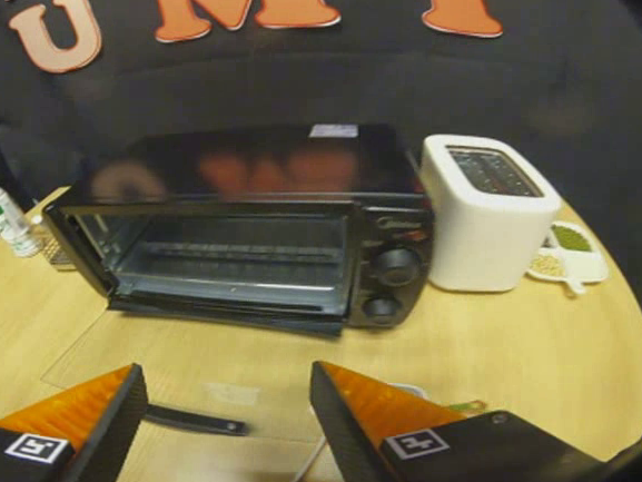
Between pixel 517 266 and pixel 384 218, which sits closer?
pixel 384 218

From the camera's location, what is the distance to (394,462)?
74mm

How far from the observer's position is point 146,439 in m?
0.277

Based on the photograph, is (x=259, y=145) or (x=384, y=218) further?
(x=259, y=145)

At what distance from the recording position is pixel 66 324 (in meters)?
0.405

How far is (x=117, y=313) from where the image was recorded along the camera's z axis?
0.423 metres

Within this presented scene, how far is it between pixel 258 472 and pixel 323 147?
0.364 m

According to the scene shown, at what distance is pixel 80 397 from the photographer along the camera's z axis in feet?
0.307

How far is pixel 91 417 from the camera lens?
0.084 m

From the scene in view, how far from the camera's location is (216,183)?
308mm

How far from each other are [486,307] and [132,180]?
0.432m

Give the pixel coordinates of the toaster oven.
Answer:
[252, 232]

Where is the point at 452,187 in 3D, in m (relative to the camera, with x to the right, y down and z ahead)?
(0.136, -0.061, 0.353)

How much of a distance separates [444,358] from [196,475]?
0.277 metres

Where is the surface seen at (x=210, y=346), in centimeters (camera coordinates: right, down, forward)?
(-11.9, 13.8, 38.1)

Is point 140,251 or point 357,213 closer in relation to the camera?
point 357,213

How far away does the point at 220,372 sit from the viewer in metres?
0.353

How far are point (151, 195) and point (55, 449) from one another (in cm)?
27.7
